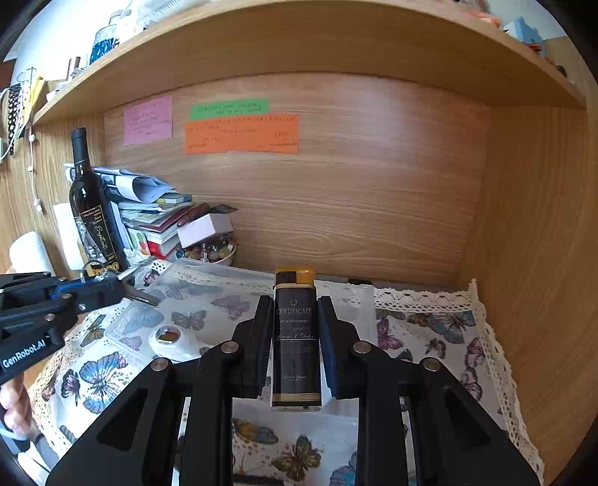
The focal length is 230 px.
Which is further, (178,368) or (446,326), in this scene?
(446,326)

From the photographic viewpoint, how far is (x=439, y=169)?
0.956 ft

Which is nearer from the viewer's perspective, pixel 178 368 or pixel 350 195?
pixel 178 368

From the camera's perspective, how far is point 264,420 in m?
0.17

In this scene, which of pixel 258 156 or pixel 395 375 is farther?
pixel 258 156

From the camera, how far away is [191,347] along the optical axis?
21.5cm

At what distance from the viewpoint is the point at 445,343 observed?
24.8 centimetres

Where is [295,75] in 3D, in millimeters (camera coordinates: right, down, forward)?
(2, -254, 269)

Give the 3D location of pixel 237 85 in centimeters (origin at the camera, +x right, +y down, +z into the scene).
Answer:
(-8.8, -25.6, 28.8)

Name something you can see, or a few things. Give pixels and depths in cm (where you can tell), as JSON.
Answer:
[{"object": "keys", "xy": [136, 294]}, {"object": "shelf", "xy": [299, 45]}, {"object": "gold cap", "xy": [305, 276], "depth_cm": 12.7}, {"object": "butterfly cloth", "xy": [430, 337], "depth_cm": 26.1}]

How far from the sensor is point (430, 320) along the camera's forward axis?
0.28 metres

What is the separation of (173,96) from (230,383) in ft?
1.46

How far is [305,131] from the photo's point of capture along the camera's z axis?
0.31m

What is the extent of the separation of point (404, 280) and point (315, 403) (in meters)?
0.36

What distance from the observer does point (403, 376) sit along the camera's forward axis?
65mm

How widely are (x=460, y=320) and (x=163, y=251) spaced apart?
19.09 inches

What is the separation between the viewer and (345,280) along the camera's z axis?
39.1 centimetres

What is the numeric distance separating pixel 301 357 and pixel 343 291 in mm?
246
